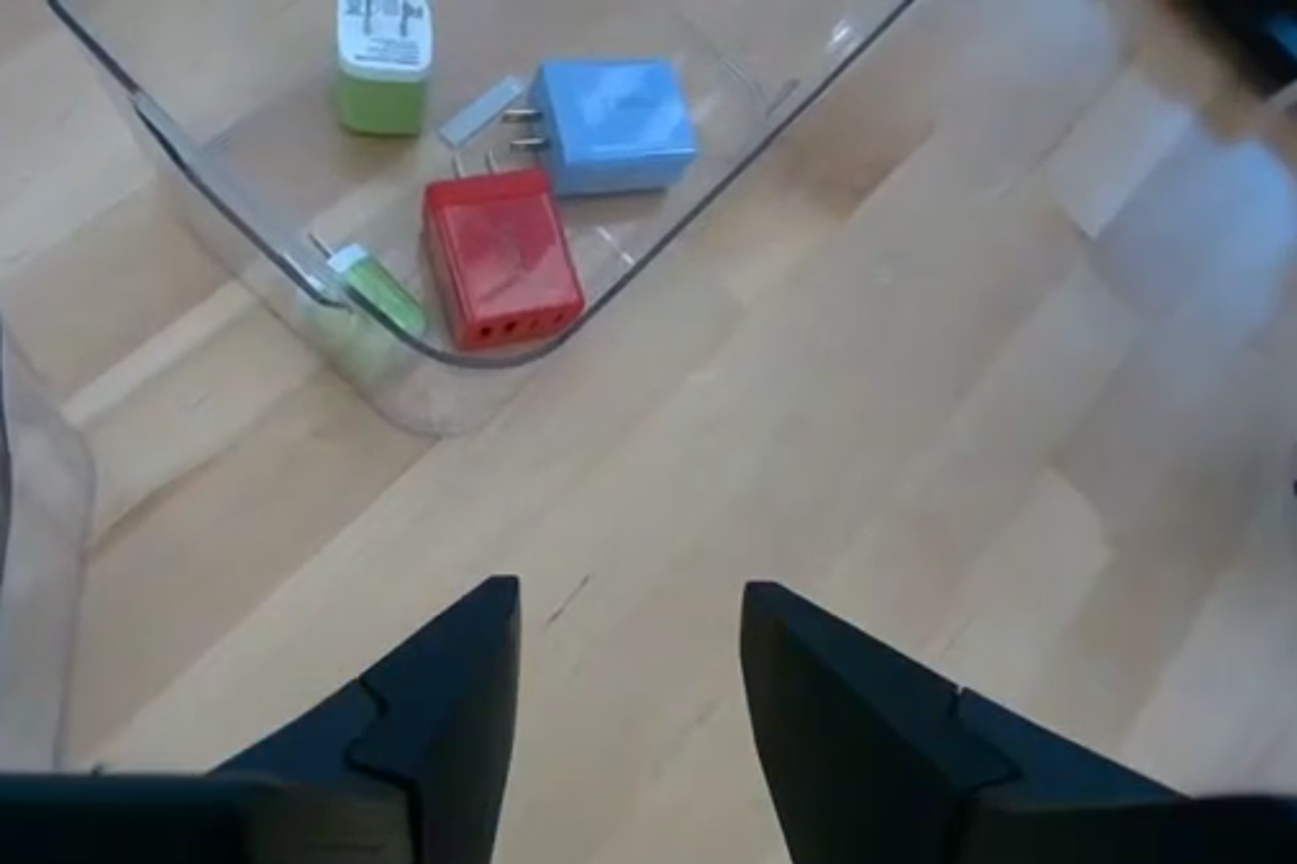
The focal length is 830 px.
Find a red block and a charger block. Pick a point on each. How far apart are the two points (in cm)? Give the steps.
Red block: pixel (495, 234), depth: about 30.1 cm
Charger block: pixel (621, 137), depth: about 32.0 cm
Difference across the image: about 6.4 cm
Depth difference = 32.0 - 30.1 = 1.9 cm
Distance = sqrt(difference across the image^2 + depth difference^2) = sqrt(6.4^2 + 1.9^2) = 6.7 cm
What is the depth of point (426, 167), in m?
0.331
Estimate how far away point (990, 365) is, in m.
0.374
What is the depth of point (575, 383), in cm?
32.4
